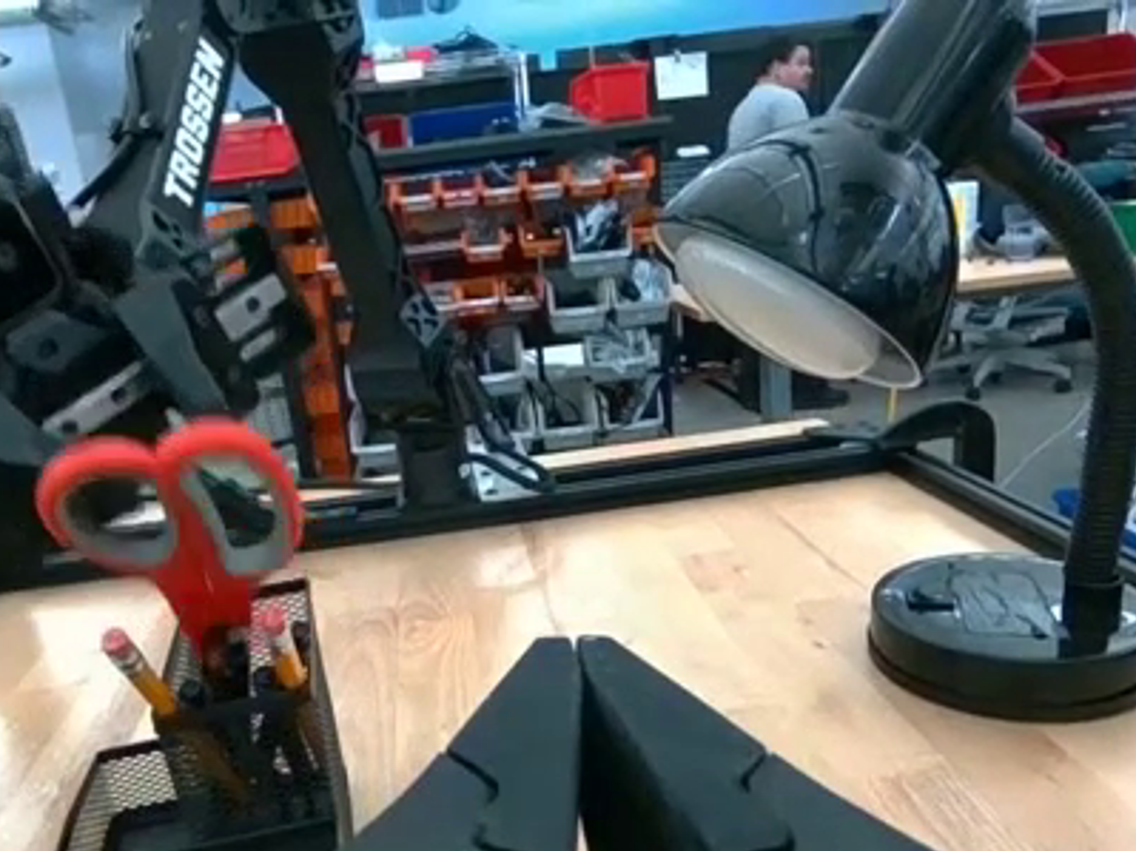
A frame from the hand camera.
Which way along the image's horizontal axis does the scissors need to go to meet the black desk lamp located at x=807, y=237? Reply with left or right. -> Right
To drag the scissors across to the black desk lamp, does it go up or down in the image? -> Up
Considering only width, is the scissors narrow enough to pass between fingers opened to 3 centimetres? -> No
